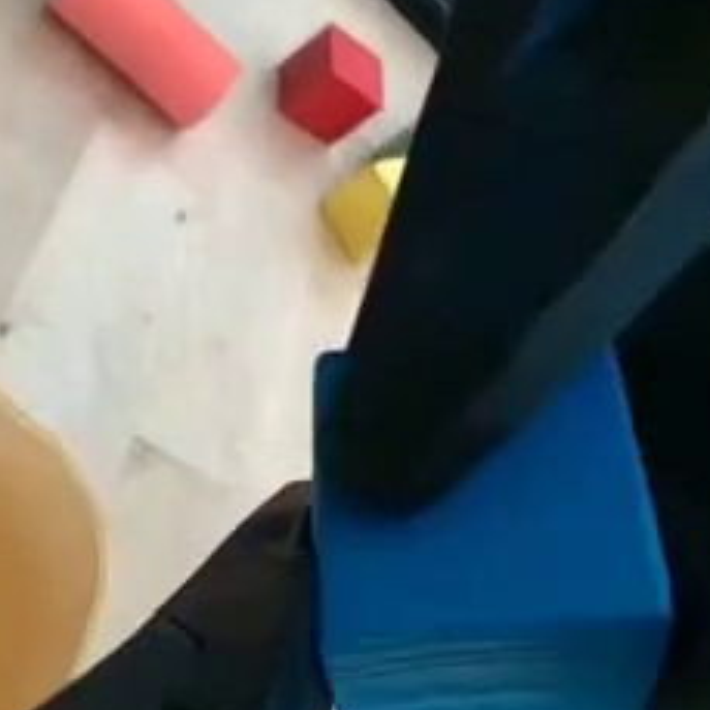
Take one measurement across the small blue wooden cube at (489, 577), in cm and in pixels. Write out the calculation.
Physical span ≈ 2.8 cm
Edges: (321, 618), (655, 537)
Span in the image = √((655 − 321)² + (618 − 537)²) = 344 px
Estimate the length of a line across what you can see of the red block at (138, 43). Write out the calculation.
Physical span ≈ 2.8 cm
Edges: (116, 66), (177, 3)
Span in the image = √((177 − 116)² + (66 − 3)²) = 88 px
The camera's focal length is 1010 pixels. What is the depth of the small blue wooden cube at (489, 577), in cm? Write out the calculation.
Depth = focal length × physical span / span in the image = 1010 × 2.8 / 344 = 8.2 cm
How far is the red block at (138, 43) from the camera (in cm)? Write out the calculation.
Depth = focal length × physical span / span in the image = 1010 × 2.8 / 88 = 32.1 cm
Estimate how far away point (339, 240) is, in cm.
38.9
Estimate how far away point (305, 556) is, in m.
0.087
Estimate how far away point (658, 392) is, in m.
0.131
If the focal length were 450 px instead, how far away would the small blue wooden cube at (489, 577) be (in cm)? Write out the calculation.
Depth = focal length × physical span / span in the image = 450 × 2.8 / 344 = 3.7 cm
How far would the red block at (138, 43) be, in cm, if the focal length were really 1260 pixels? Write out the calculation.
Depth = focal length × physical span / span in the image = 1260 × 2.8 / 88 = 40.1 cm
